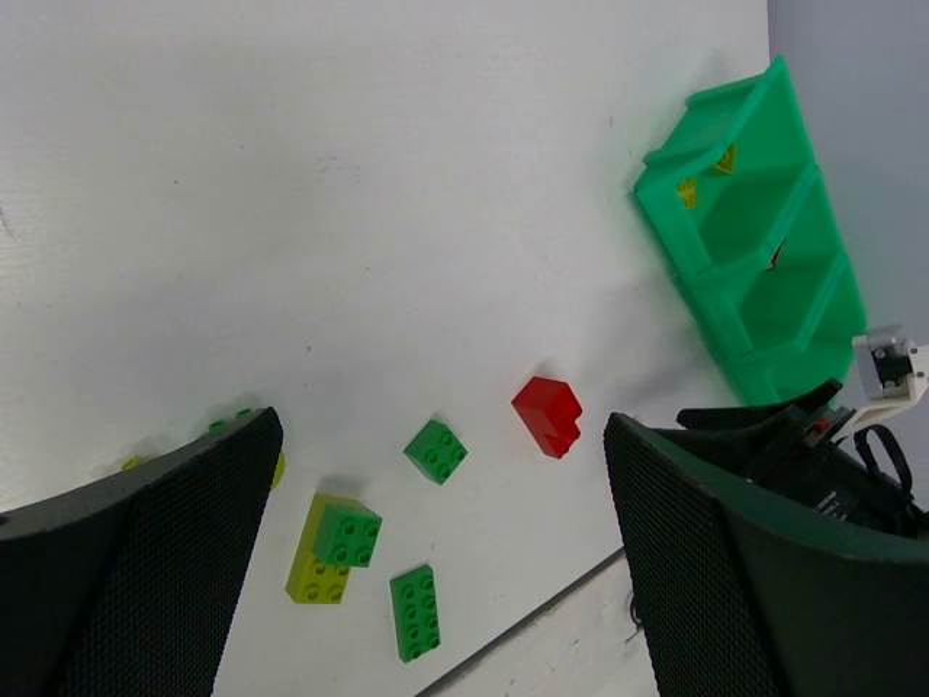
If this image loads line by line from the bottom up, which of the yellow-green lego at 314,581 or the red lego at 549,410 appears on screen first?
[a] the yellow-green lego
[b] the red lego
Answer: [a] the yellow-green lego
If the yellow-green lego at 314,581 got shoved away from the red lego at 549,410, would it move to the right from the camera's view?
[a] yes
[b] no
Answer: [b] no
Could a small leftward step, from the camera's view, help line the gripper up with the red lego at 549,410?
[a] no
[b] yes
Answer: [a] no
